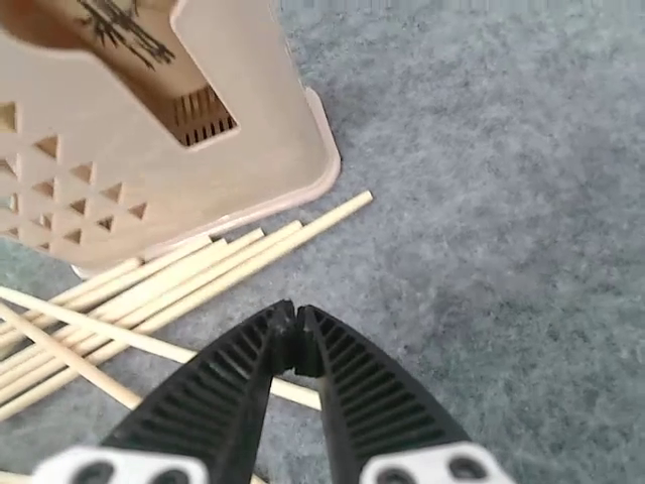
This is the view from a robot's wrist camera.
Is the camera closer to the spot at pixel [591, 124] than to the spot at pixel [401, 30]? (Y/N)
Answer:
Y
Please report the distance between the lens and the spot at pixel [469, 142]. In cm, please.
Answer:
20.0 cm
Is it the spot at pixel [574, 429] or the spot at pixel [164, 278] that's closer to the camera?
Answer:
The spot at pixel [574, 429]
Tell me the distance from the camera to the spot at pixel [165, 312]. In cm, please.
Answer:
20.1 cm
